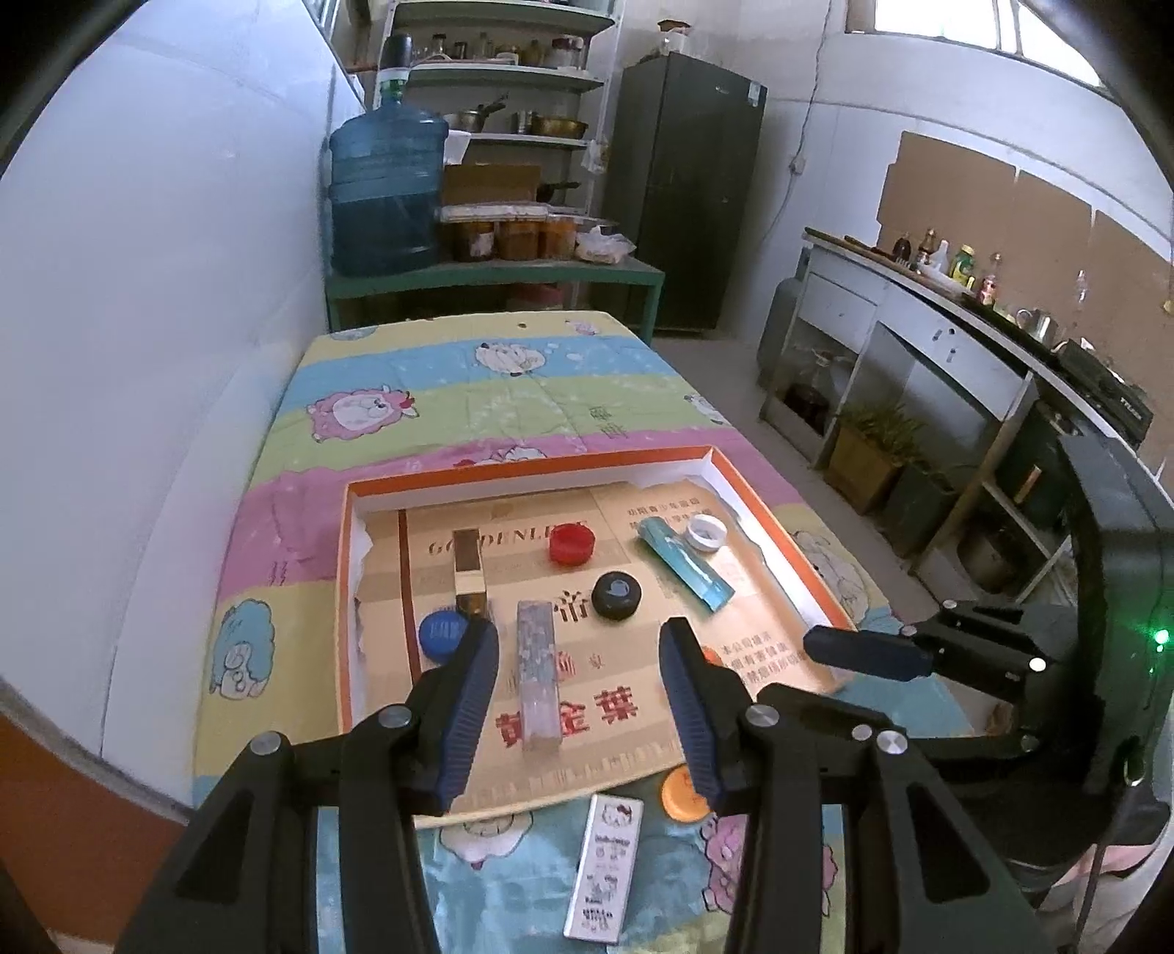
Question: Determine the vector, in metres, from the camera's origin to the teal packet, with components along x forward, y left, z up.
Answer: (0.297, -0.068, -0.039)

